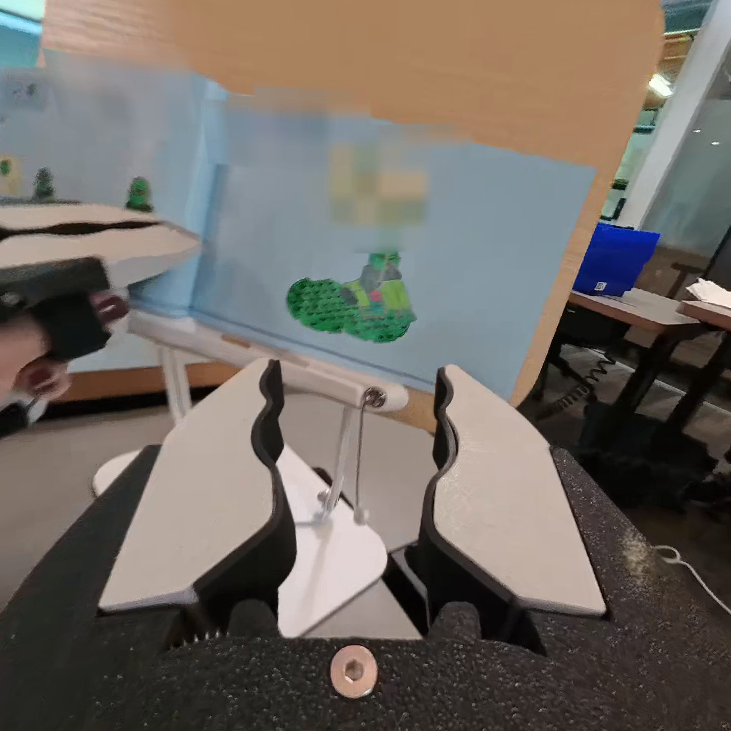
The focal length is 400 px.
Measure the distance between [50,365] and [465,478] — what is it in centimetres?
21.6

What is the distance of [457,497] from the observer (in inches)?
3.01

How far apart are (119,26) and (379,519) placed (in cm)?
38.4

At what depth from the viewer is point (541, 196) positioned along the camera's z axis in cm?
20.4

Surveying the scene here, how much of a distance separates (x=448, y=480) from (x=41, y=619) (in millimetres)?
70

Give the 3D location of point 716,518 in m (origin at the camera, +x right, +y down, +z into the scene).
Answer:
(1.487, 0.660, 1.666)

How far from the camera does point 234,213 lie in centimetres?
23.3

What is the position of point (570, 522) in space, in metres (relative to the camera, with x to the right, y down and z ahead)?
(0.038, 0.029, 0.072)

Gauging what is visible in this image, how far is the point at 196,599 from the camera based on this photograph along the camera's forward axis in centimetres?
5.8

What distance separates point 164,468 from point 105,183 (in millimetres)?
239

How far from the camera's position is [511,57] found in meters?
0.202

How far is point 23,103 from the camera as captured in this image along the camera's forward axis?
26.7 centimetres

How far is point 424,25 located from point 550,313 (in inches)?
6.04

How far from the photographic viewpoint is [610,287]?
4.988ft

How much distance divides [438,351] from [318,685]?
184mm

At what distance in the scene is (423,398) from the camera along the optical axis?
0.728 feet

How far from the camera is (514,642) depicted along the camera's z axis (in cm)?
6.1

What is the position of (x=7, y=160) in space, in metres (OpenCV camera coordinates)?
(-0.239, -0.135, 0.275)
